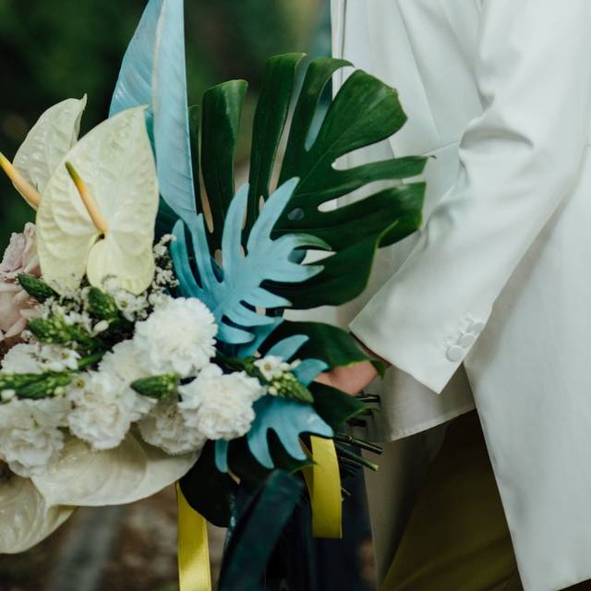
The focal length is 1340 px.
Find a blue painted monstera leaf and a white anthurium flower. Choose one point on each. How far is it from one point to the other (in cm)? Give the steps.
Blue painted monstera leaf: at (242, 266), depth: about 123.9 cm
White anthurium flower: at (102, 209), depth: about 123.8 cm
Difference in the image plane: about 14.0 cm
Depth difference = 123.9 - 123.8 = 0.1 cm
Straight-line distance = sqrt(difference in the image plane^2 + depth difference^2) = sqrt(14.0^2 + 0.1^2) = 14.0 cm
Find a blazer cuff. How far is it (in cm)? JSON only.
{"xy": [416, 346], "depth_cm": 131.6}
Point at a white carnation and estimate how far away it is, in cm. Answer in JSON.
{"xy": [24, 432], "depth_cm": 120.0}
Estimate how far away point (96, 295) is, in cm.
120.1
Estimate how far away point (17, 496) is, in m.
1.261
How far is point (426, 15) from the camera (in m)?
1.419
